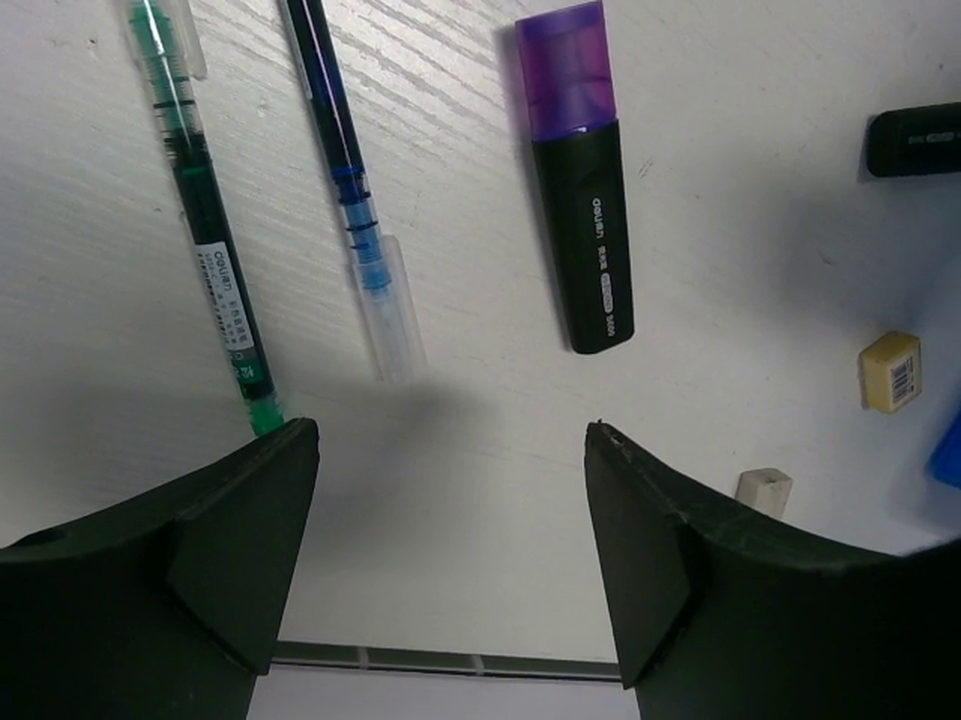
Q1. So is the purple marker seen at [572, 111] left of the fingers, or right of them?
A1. right

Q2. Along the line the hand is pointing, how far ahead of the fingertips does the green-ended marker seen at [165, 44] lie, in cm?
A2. 6.1

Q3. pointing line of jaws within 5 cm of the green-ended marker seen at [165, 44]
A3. No.

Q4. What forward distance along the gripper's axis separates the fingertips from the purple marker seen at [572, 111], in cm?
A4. 8.0

